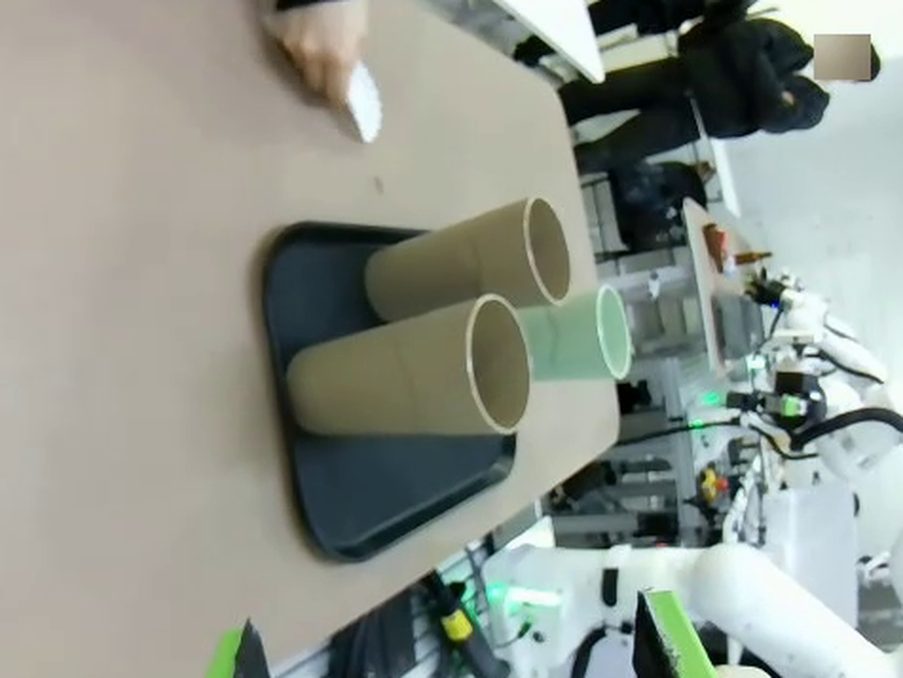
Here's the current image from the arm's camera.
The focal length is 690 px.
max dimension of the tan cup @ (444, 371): 16.7 cm
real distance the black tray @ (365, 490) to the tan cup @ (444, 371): 18.2 cm
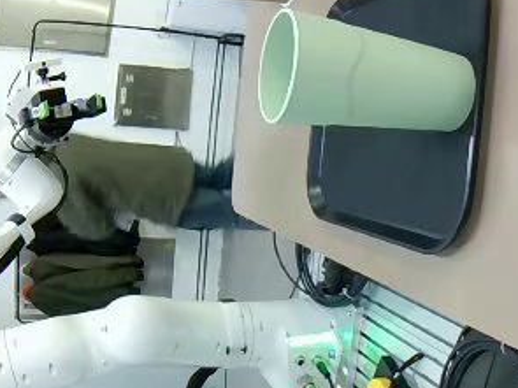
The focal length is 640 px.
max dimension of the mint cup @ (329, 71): 17.1 cm
